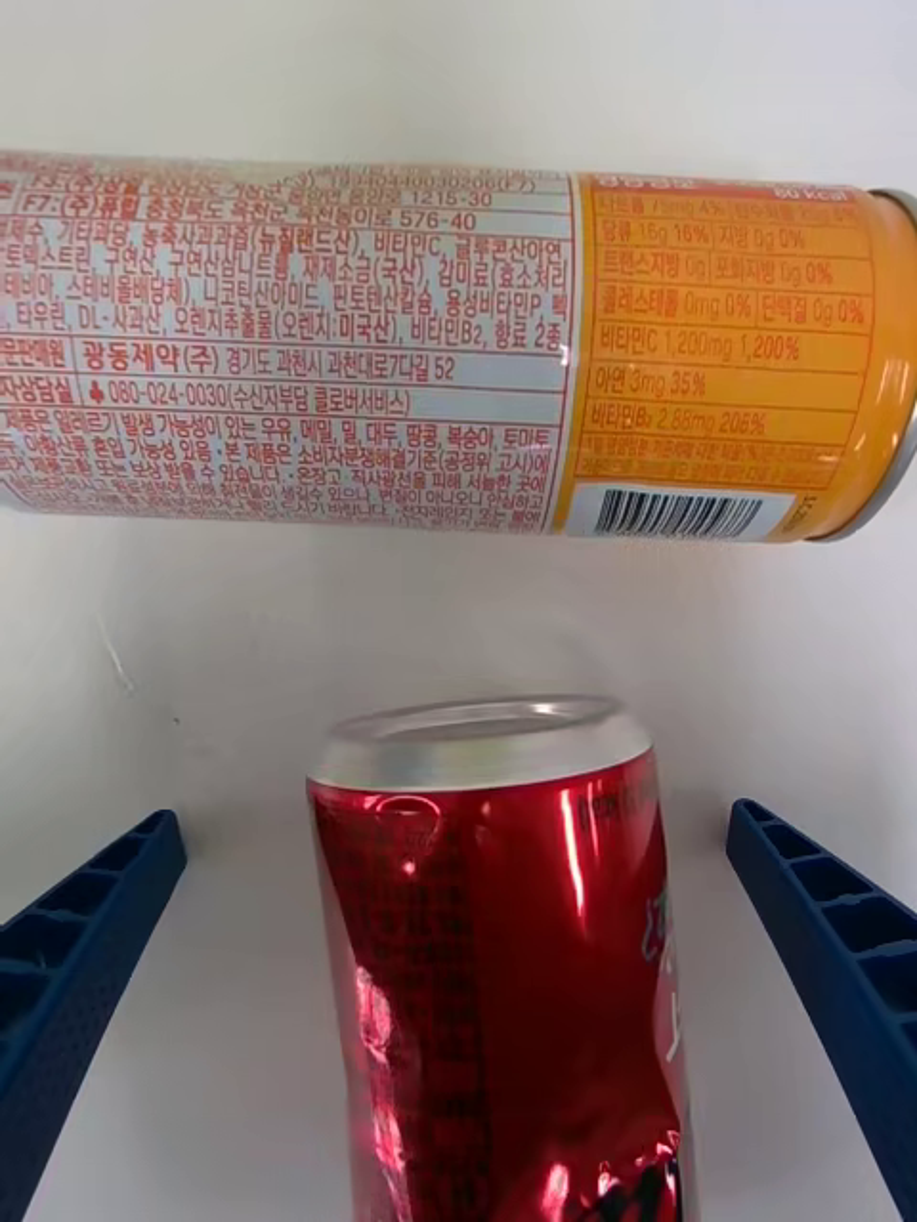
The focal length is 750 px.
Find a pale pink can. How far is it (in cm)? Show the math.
Position in the image: (285, 344)
Edges: (450, 529), (463, 169)
Span in pixels = sqrt((463 - 450)^2 + (529 - 169)^2) = 360 px
Actual span: about 4.8 cm
Distance from the camera = focal length * actual span / span in pixels = 750 * 4.8 / 360 = 10.0 cm
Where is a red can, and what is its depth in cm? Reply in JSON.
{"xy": [509, 955], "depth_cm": 9.1}
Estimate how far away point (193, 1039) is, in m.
0.142
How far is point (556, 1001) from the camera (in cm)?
9.2
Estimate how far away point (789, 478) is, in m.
0.099
